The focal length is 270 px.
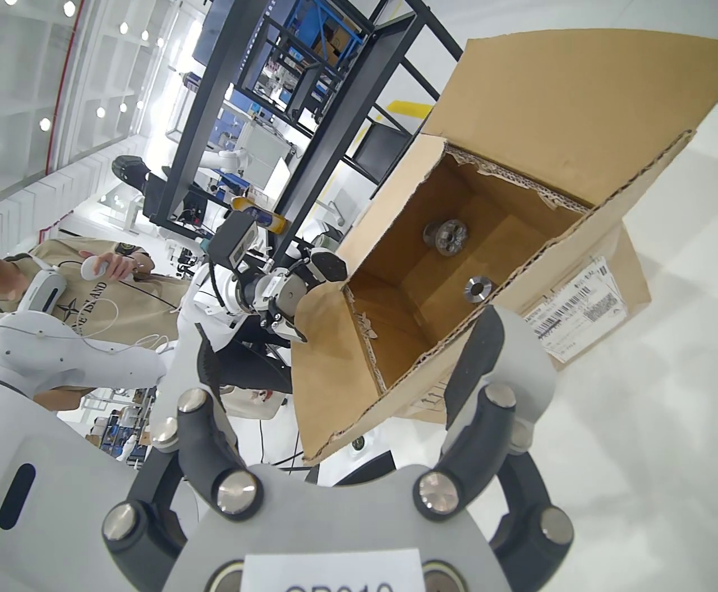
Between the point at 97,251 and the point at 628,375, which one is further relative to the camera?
the point at 97,251

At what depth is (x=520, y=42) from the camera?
0.243m

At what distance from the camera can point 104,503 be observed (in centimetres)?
31.6

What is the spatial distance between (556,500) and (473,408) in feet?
1.012

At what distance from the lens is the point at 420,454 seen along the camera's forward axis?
0.398 metres

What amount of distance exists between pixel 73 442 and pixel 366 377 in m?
0.396

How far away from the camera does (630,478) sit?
215mm

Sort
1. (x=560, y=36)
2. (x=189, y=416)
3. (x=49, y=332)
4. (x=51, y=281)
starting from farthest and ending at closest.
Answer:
(x=51, y=281)
(x=49, y=332)
(x=560, y=36)
(x=189, y=416)

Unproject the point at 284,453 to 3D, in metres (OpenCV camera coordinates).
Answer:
(-0.303, 0.771, 1.340)

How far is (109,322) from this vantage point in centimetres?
77.7

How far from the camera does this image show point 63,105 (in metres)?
3.683

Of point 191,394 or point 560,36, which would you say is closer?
point 191,394

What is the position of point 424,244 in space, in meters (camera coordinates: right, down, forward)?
(0.139, -0.092, 0.479)

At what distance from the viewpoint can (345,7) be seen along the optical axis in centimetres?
73.7

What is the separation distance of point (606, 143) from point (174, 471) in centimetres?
29.2

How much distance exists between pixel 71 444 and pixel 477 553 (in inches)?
19.63

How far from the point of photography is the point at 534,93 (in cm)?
22.2

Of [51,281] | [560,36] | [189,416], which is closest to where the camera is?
[189,416]

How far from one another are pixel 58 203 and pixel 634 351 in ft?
18.747

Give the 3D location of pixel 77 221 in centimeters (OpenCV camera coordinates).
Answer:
(-401.0, -115.3, 387.1)

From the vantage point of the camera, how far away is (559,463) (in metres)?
0.263

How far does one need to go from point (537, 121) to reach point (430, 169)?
0.117 metres

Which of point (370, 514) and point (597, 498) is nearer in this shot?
point (370, 514)
